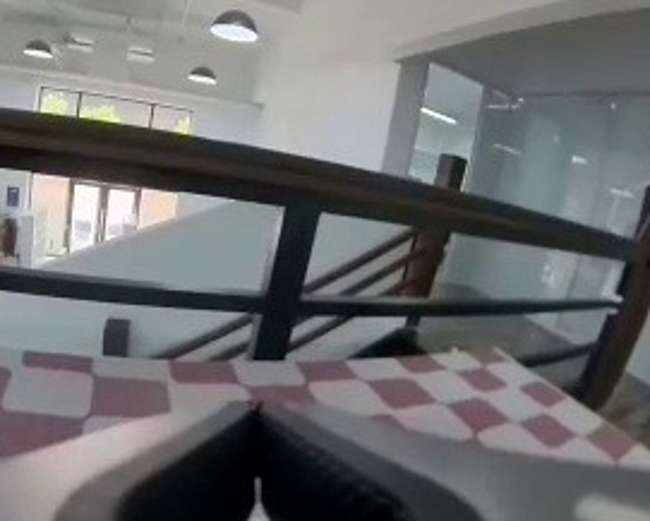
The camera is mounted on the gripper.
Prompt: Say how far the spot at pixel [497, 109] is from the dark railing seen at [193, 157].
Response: around 4.39 meters

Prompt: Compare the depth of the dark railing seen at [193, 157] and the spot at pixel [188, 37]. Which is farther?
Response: the spot at pixel [188, 37]

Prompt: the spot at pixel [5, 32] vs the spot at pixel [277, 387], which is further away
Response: the spot at pixel [5, 32]

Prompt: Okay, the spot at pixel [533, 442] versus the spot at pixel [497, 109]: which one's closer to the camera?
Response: the spot at pixel [533, 442]

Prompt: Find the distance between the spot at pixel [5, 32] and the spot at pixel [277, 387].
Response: around 6.19 meters

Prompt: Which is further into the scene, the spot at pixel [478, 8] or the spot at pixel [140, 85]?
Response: the spot at pixel [140, 85]

